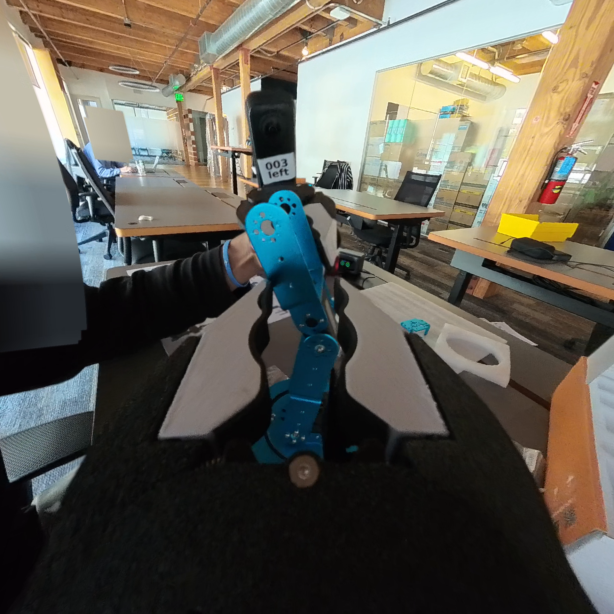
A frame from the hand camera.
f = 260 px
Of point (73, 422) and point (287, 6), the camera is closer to point (73, 422).
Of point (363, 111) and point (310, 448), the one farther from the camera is point (363, 111).
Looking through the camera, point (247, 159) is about four hundred sixty-four centimetres away.
